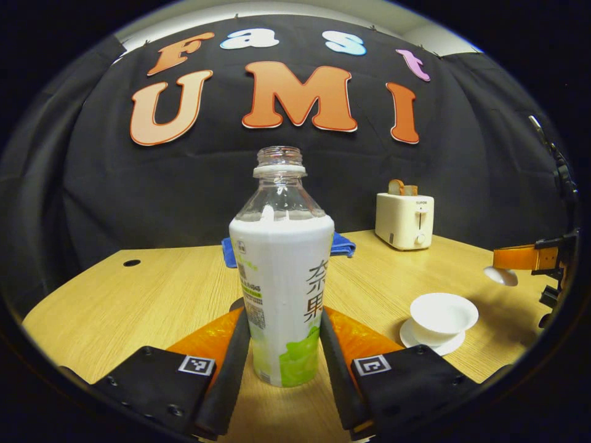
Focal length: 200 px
How far off is point <412, 178> from whoever took this picture in cm?
Answer:
62.6 centimetres.
camera to point <209, 93> distance pls
In cm, please.
Answer:
42.4 centimetres.
For this image, determine the depth of point <315, 99>. In cm, please.
Answer:
48.5 centimetres.
Distance from point <420, 204> to point <315, 99> in cm?
Answer:
44.9 centimetres.
Guess how far point <149, 149> is from the lens. In cm, please.
Answer:
43.2 centimetres.
Has point <209, 183> got more than 25 centimetres of space between it and the camera?
Answer:
Yes.
